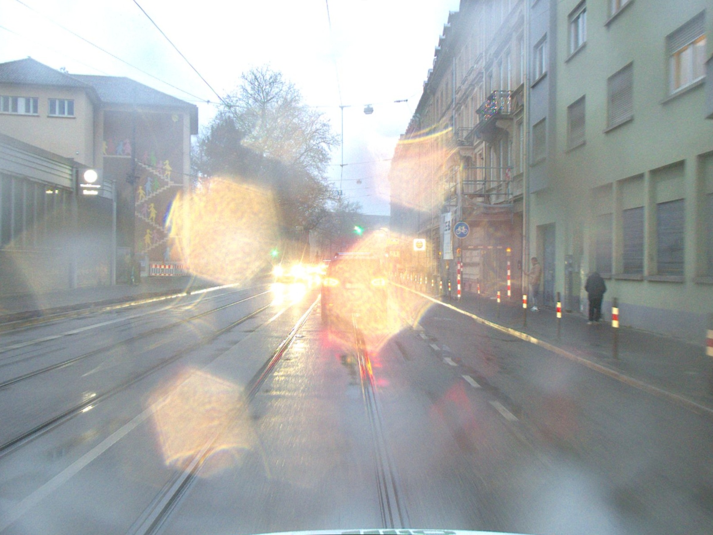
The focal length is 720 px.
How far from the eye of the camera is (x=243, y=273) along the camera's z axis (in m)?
60.6

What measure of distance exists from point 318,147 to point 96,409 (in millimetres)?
37986

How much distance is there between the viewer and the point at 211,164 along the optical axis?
56.8 meters

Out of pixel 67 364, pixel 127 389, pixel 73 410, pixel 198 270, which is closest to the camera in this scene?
pixel 73 410

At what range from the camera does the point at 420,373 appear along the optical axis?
1015cm

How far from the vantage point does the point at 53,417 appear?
7.07 metres

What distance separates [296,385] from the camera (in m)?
9.29

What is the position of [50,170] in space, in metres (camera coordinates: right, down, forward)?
(-13.51, -4.09, 31.80)

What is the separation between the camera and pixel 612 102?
1928cm

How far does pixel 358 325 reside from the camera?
1885 centimetres

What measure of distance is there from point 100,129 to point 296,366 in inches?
2157

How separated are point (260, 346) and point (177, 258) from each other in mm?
50386

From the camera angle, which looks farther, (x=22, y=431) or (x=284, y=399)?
(x=284, y=399)

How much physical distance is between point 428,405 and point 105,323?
12.3m

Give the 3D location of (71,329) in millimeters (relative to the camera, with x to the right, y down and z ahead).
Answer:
(-6462, 1327, 16336)

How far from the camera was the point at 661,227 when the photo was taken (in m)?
16.5

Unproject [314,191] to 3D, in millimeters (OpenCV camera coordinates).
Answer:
(-2583, -4530, 44692)

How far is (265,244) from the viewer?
74.2 meters

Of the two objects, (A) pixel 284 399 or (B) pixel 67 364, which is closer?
(A) pixel 284 399

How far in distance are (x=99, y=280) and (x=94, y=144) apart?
25425 mm

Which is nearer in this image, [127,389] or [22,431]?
[22,431]

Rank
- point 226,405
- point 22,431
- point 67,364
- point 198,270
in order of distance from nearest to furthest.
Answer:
point 22,431, point 226,405, point 67,364, point 198,270

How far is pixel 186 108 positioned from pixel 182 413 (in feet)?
186
